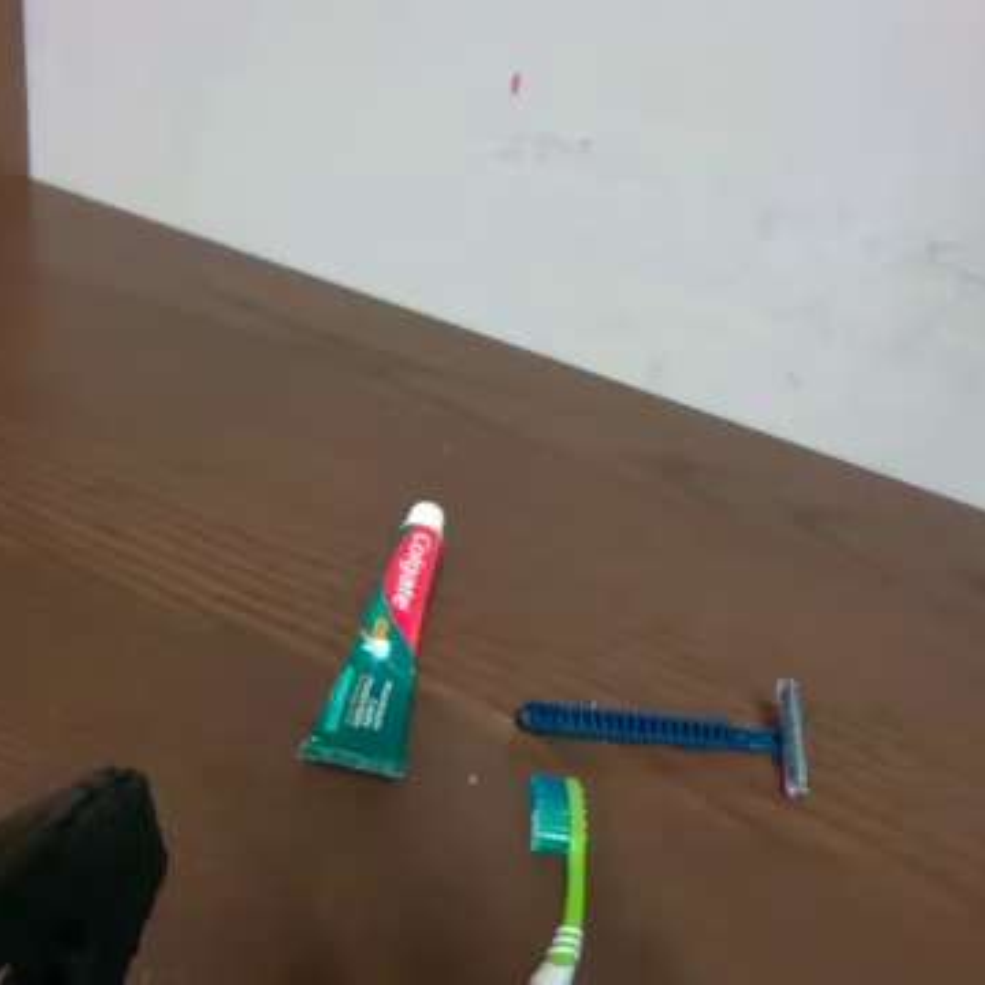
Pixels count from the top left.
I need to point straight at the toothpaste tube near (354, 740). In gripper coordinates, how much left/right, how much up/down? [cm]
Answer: Move 6.8cm left and 13.1cm down.
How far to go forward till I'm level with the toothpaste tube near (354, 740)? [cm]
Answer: Still 15.9cm.
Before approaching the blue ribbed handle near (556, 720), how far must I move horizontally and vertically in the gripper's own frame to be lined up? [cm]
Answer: Go 0.1cm left and 15.0cm down.
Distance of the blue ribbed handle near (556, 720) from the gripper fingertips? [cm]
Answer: It measures 24.2cm.
